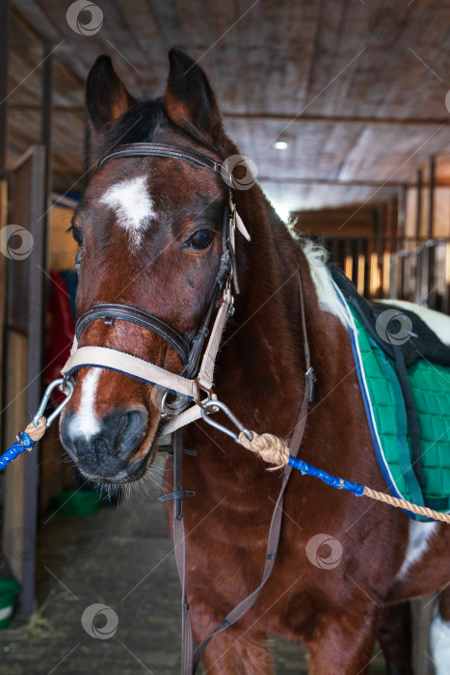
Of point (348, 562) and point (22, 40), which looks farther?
point (22, 40)

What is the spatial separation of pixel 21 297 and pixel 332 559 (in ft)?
8.81

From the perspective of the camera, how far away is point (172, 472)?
1799 millimetres

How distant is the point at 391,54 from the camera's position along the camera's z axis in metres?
4.92

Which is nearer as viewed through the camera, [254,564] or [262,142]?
[254,564]

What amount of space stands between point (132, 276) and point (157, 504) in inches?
188

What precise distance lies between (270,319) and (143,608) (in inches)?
103

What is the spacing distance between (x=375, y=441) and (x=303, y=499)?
274 millimetres

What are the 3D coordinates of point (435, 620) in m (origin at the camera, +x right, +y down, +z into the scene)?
(0.85, 1.15, 2.41)

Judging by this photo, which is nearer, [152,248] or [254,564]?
[152,248]

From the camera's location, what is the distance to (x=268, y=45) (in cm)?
479

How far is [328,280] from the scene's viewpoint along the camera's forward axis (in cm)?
197

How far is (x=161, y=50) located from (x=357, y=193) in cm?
662

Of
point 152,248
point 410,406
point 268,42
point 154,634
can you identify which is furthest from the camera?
point 268,42

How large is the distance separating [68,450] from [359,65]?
4999 mm

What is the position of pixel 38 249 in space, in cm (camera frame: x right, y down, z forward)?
(-104, -49, 330)

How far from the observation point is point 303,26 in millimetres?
4426

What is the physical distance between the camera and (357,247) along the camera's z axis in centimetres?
667

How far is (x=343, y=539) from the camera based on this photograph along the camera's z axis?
1665 millimetres

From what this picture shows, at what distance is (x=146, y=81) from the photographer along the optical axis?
18.8 feet

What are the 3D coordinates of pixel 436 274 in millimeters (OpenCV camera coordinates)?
(3604, -1078, 10156)

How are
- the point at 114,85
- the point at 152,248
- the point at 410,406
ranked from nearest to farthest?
the point at 152,248 → the point at 114,85 → the point at 410,406

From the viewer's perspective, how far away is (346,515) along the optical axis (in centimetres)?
168
